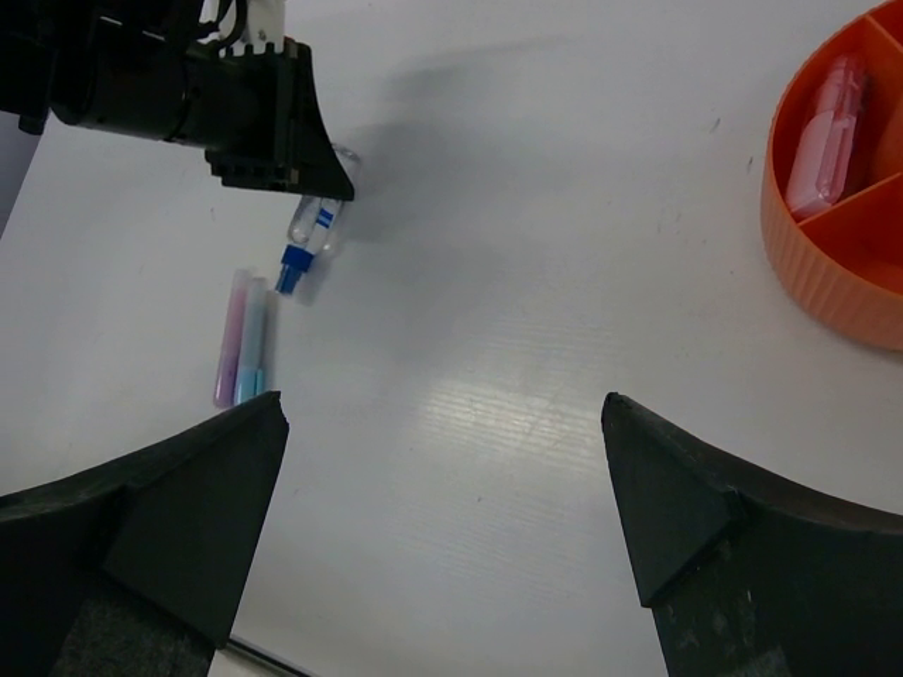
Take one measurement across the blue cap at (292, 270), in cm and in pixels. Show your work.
Real size ≈ 3.9 cm
Opposite edges: (283, 294), (301, 248)
Size in the image = √((301 - 283)² + (294 - 248)²) = 49 px
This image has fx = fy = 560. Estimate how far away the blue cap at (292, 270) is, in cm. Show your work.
Depth = focal length × real size / size in the image = 560 × 3.9 / 49 = 44.6 cm
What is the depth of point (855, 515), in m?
0.070
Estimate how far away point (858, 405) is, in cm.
27.9
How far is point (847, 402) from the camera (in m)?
0.281
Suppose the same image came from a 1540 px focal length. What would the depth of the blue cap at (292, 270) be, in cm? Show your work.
Depth = focal length × real size / size in the image = 1540 × 3.9 / 49 = 122.6 cm
